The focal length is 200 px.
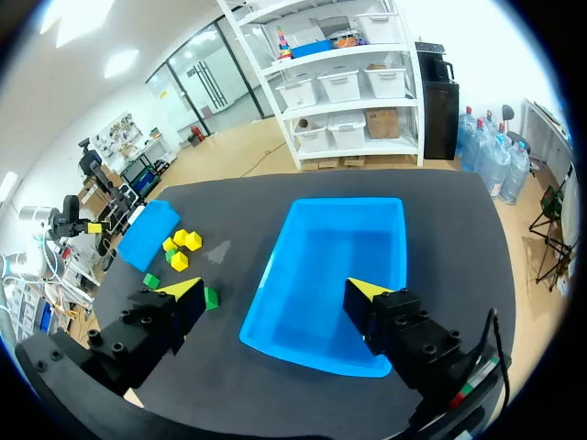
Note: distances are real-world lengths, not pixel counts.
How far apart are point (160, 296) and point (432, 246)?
1.109 feet

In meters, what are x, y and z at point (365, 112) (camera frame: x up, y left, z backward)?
(0.822, -0.677, -1.307)

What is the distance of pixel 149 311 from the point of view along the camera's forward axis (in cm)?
5.5

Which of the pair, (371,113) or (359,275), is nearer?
(359,275)

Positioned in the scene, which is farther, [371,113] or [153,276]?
[371,113]

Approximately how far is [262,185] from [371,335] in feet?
1.55

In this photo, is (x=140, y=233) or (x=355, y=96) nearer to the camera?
(x=140, y=233)

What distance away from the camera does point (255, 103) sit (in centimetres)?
326.6

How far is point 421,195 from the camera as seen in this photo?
30.5cm

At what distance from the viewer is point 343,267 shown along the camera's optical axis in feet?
0.91

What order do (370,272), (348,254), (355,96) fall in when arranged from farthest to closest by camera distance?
(355,96)
(348,254)
(370,272)

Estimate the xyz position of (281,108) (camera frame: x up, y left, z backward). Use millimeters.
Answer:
(887, 4, -1464)

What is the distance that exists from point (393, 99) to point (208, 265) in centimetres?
141.8

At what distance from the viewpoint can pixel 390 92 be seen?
981 millimetres

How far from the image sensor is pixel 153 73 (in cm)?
307.3

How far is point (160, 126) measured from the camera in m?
4.11

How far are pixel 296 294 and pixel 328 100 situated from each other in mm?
1468

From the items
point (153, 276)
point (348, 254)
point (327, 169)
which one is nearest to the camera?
point (348, 254)

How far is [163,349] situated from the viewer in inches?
1.94

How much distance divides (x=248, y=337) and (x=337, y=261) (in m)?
0.17

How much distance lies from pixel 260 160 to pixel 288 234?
2.07 m

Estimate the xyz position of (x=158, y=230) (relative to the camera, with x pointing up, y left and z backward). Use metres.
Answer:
(-0.049, 0.363, -0.488)

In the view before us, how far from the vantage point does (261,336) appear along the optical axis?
0.22 m
